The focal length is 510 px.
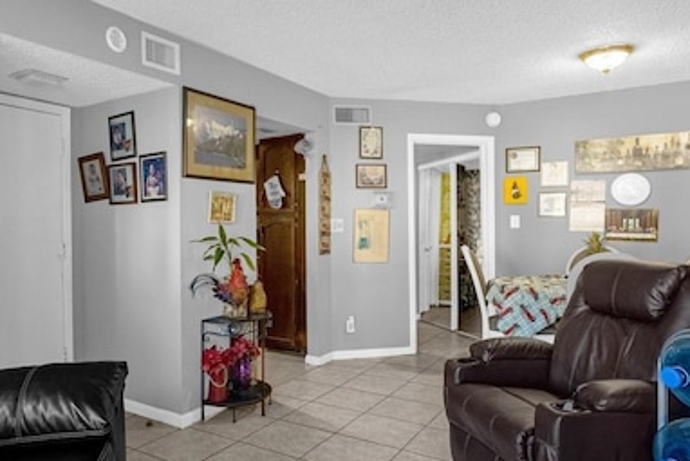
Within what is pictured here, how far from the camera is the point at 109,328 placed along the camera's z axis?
3456 millimetres

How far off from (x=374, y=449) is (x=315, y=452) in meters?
0.35

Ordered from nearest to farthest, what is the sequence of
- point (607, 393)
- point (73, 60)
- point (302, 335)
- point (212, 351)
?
point (607, 393)
point (73, 60)
point (212, 351)
point (302, 335)

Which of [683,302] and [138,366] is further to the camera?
[138,366]

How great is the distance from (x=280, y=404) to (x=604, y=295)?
216 cm

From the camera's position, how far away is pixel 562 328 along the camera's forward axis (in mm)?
2912

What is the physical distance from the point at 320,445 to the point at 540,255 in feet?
10.9

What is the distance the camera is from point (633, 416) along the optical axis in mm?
2154

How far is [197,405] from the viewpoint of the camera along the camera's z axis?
10.9 feet

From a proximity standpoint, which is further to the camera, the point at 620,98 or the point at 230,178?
the point at 620,98

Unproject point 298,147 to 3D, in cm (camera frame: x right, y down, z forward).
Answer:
(-46, -78, 482)

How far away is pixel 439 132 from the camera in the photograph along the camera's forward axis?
5.39m

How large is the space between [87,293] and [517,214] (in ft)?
13.6

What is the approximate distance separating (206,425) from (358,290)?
219 cm

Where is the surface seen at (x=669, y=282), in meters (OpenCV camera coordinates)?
(1.40, 0.23, 2.55)

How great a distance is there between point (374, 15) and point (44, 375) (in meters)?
2.55

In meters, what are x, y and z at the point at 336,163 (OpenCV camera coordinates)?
(-0.11, -0.64, 4.99)

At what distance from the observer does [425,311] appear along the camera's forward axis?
756cm

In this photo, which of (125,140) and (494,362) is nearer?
(494,362)

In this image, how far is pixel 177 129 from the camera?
318 cm

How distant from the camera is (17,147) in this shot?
311 centimetres

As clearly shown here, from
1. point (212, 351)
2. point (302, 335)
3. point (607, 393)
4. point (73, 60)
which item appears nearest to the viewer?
point (607, 393)

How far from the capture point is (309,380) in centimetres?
429
